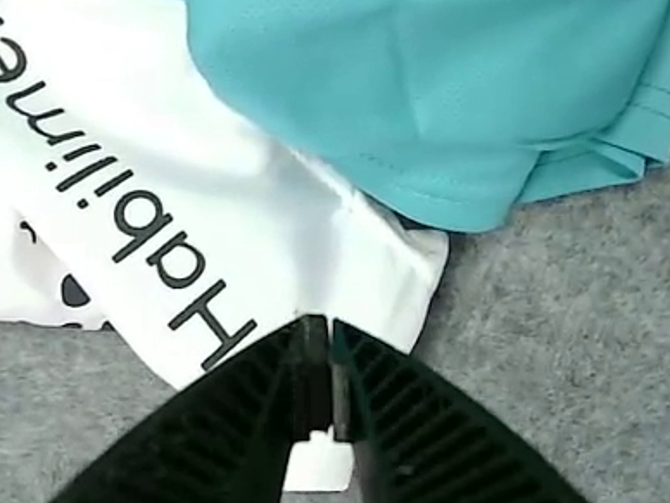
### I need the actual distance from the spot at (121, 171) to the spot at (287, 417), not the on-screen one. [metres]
Approx. 0.111 m

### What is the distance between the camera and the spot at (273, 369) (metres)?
Approx. 0.119 m

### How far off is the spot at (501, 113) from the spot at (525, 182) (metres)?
Approx. 0.040 m

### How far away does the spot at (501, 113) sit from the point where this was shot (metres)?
Approx. 0.194 m

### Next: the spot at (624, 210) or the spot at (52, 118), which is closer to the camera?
The spot at (52, 118)

